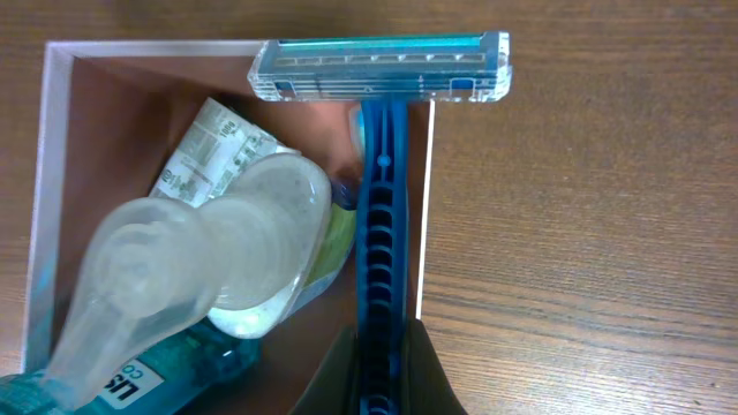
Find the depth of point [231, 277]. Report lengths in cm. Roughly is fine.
12 cm

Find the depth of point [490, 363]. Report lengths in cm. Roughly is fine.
24 cm

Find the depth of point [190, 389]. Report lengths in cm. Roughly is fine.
19 cm

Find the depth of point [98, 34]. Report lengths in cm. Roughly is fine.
29 cm

